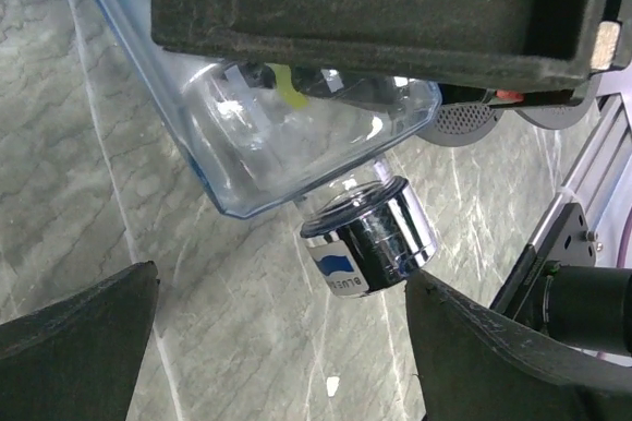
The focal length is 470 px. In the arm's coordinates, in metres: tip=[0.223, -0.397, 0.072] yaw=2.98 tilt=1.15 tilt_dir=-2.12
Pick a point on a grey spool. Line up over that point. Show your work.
Grey spool: at (465, 122)
Where the gripper would land: (280, 276)
Error right in the image ≈ 0.188 m
Error up in the image ≈ 0.105 m
Image right, in the arm's axes = (cos(yaw), sin(yaw)) = (cos(2.98), sin(2.98)) = (-0.987, 0.161)
Image up, in the arm's axes = (-sin(yaw), cos(yaw)) = (-0.161, -0.987)
Move = error right · image right + error up · image up = 0.188 · (-0.987, 0.161) + 0.105 · (-0.161, -0.987) = (-0.202, -0.073) m
Target = tip + move = (0.223, -0.397) + (-0.202, -0.073) = (0.021, -0.470) m
Distance to move = √((-0.202)² + (-0.073)²) = 0.215 m
Lined up to begin with (within 0.02 m)? 0.215 ≥ 0.02, so no
